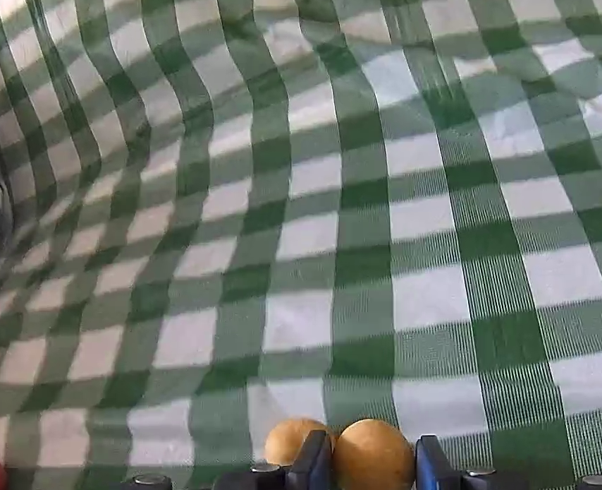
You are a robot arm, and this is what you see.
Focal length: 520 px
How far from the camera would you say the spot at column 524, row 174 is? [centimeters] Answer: It's 27.1 cm away.
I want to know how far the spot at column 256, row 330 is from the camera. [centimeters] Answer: Depth: 24.9 cm.
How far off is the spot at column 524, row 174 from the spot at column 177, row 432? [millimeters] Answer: My estimate is 221 mm.
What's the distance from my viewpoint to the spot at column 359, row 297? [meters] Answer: I'd estimate 0.242 m.
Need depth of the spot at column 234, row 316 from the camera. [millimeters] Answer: The depth is 261 mm.
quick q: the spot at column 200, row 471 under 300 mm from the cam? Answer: Yes.
